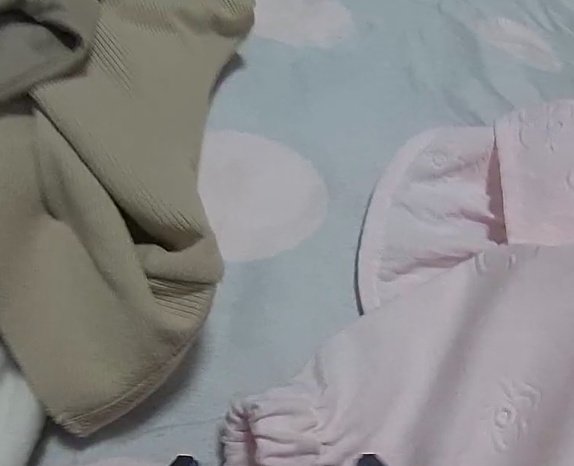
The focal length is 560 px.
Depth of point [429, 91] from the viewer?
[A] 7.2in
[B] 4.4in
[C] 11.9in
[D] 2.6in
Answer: C
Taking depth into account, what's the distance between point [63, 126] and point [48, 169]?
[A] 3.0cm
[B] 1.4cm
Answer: B
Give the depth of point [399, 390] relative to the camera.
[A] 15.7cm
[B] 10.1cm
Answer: A
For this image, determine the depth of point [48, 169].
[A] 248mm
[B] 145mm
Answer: B
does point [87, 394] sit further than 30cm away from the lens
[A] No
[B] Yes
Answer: A
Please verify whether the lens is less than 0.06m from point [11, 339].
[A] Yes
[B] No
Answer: B
